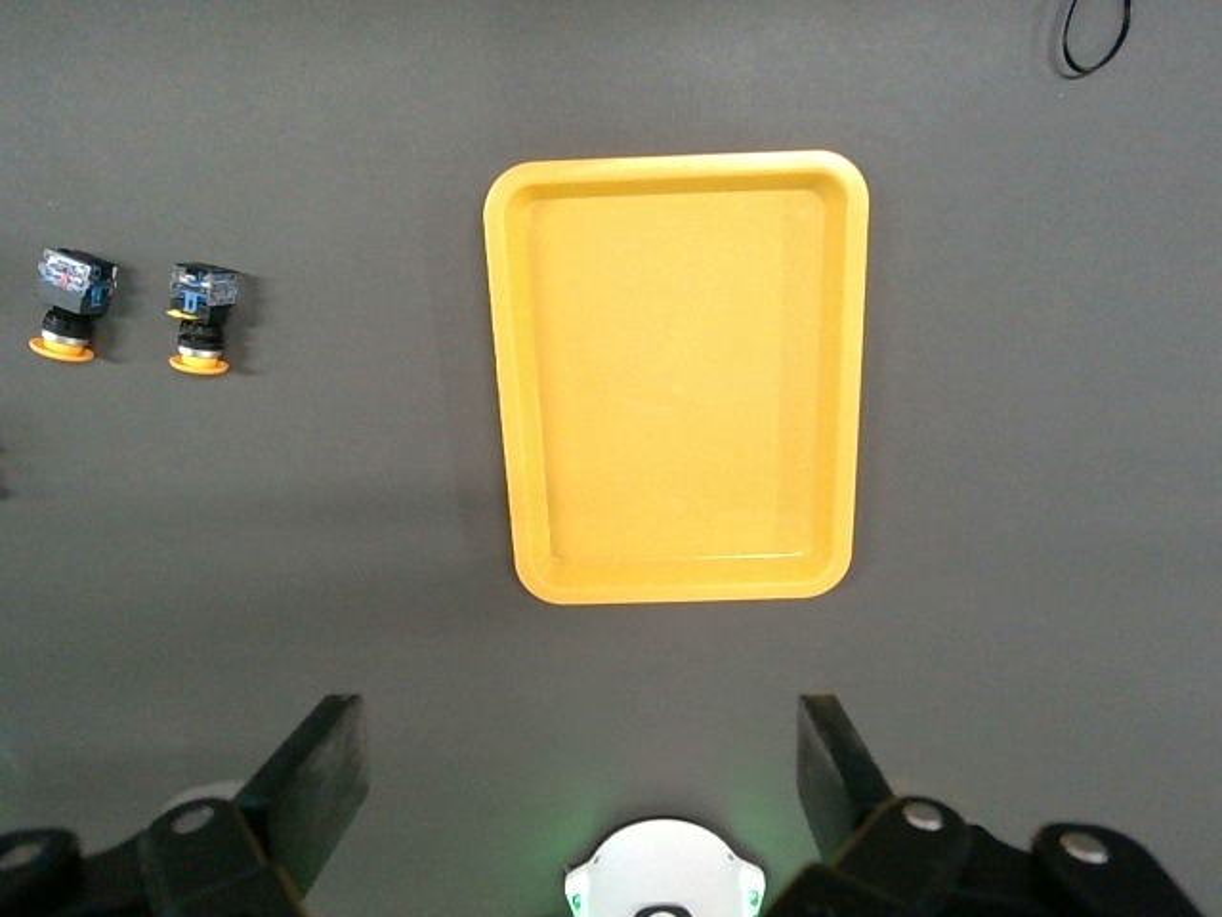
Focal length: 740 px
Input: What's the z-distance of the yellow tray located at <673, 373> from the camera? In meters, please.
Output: 0.568 m
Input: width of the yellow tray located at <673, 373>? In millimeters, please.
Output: 268 mm
